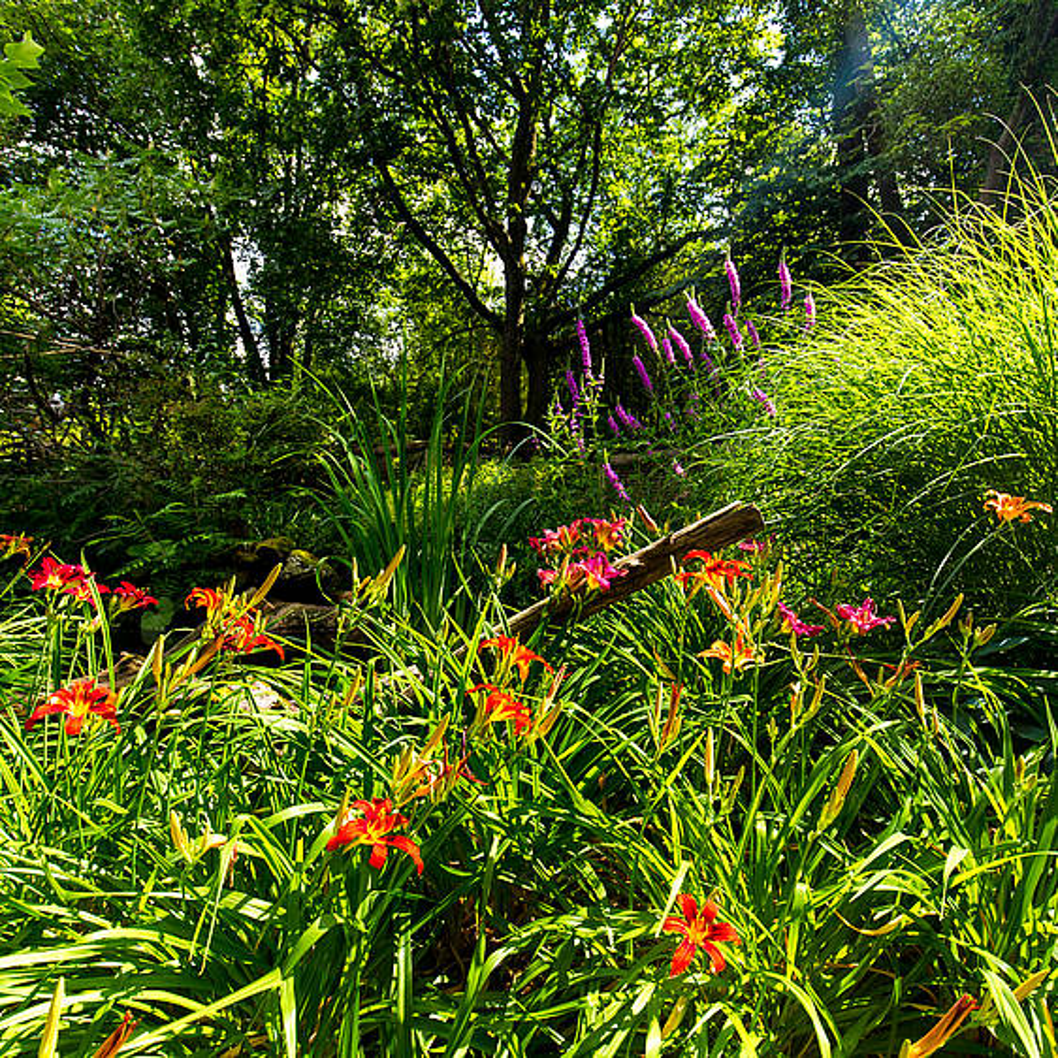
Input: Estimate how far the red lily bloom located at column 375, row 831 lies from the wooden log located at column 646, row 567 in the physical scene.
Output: Roughly 110 centimetres
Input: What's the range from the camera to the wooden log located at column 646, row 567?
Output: Roughly 192 centimetres
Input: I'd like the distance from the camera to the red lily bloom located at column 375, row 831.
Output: Roughly 99 centimetres
